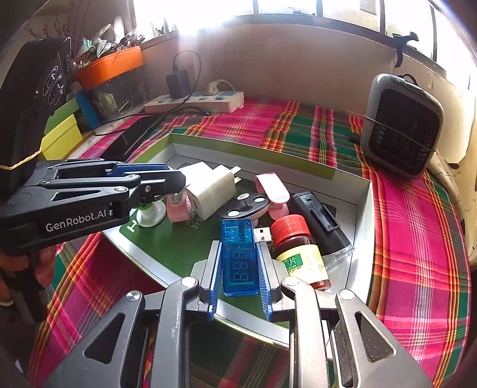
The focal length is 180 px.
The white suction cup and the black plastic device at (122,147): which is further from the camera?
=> black plastic device
